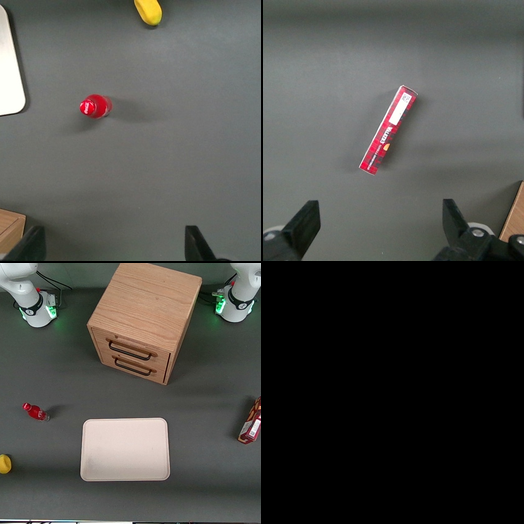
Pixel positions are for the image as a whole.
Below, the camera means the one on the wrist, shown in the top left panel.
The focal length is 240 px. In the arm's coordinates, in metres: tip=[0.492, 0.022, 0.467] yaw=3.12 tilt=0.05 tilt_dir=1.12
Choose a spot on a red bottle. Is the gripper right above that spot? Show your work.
Red bottle: at (94, 106)
Where the gripper would land: (128, 137)
Gap right in the image ~ -0.057 m
Gap up in the image ~ 0.080 m
Image right, in the arm's axes = (cos(yaw), sin(yaw)) = (cos(3.12), sin(3.12)) = (-1.000, 0.022)
Image up, in the arm's axes = (-sin(yaw), cos(yaw)) = (-0.022, -1.000)
Move = gap right * image right + gap up * image up = -0.057 * (-1.000, 0.022) + 0.080 * (-0.022, -1.000) = (0.055, -0.081) m
Target = tip + move = (0.492, 0.022) + (0.055, -0.081) = (0.547, -0.059) m
Distance to move = sqrt(0.055**2 + (-0.081)**2) = 0.098 m
Lined up (within 0.02 m)? 0.098 >= 0.02, so no
